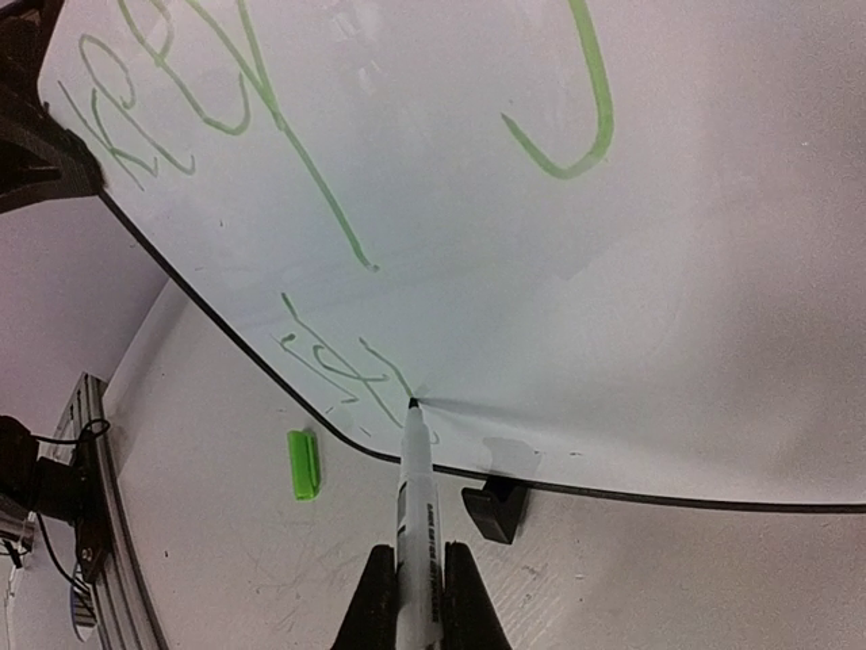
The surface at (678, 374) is 9.1 centimetres above the table.
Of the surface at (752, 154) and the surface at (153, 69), the surface at (752, 154) is lower.
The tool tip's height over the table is 9.5 centimetres.
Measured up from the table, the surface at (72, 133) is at 19.2 centimetres.
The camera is 18.6 centimetres above the table.
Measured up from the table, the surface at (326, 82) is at 16.2 centimetres.
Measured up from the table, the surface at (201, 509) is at 0.0 centimetres.
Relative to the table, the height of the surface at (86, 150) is 18.5 centimetres.
